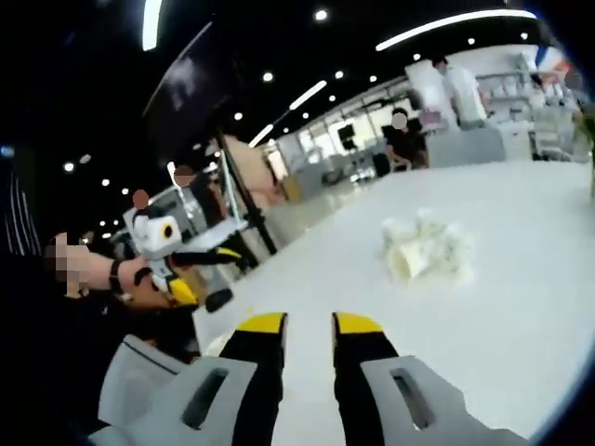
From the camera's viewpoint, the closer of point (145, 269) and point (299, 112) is point (145, 269).
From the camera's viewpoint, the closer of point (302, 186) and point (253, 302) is point (253, 302).
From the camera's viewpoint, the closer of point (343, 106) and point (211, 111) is point (211, 111).
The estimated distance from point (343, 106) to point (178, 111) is 568.0 cm.
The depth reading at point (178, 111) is 53.8 cm.
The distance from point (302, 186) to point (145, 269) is 562.9 cm.
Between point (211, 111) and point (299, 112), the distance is 554.5 cm.
